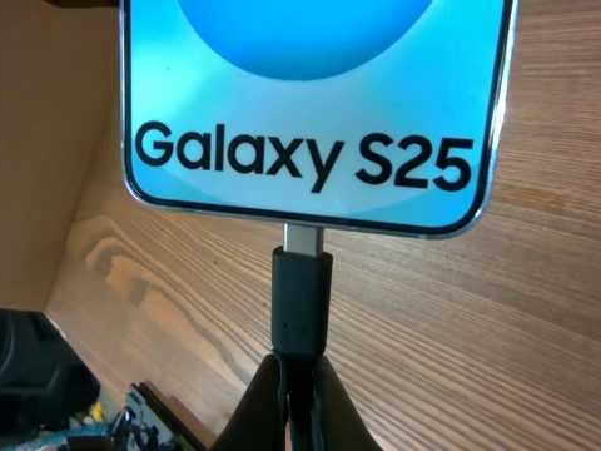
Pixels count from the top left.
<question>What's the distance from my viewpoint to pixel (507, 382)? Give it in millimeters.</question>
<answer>296</answer>
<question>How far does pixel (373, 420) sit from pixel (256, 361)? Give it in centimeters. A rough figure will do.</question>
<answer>15</answer>
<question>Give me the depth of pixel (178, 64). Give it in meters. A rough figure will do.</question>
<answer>0.07</answer>
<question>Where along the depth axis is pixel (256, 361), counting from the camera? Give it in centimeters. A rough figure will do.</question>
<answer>45</answer>
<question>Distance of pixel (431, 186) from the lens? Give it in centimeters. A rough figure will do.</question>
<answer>7</answer>
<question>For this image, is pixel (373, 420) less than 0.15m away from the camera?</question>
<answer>no</answer>
